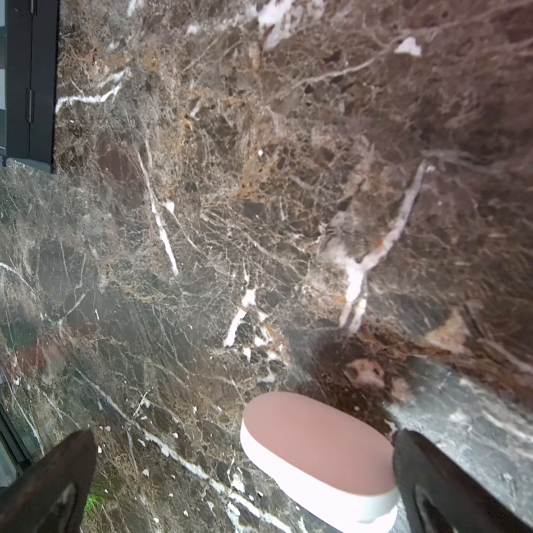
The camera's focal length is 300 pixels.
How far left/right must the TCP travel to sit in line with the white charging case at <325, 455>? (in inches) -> 1.1 in right, roughly.
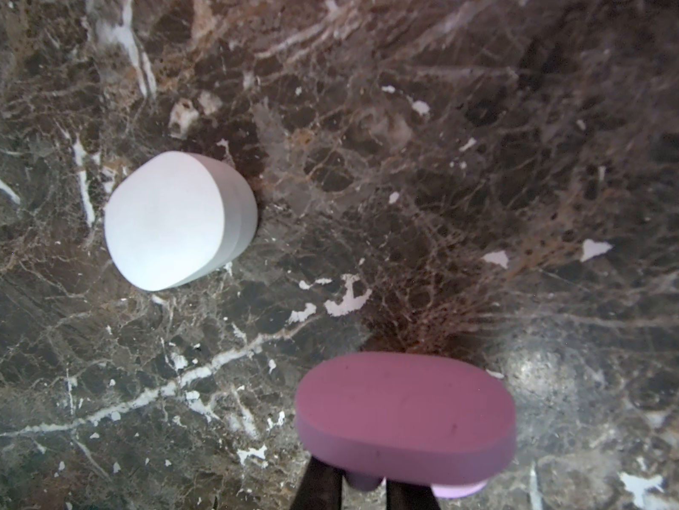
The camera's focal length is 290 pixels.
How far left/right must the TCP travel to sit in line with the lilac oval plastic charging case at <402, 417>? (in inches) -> 0.4 in right, roughly.
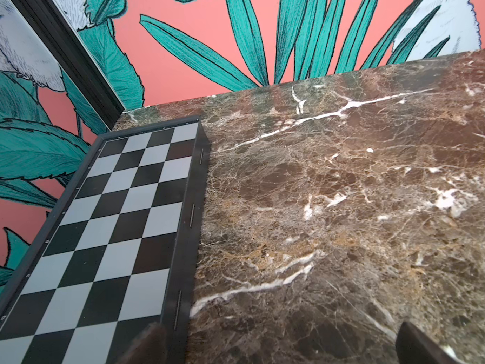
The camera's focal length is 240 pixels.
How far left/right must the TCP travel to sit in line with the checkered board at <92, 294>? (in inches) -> 4.8 in left, roughly.
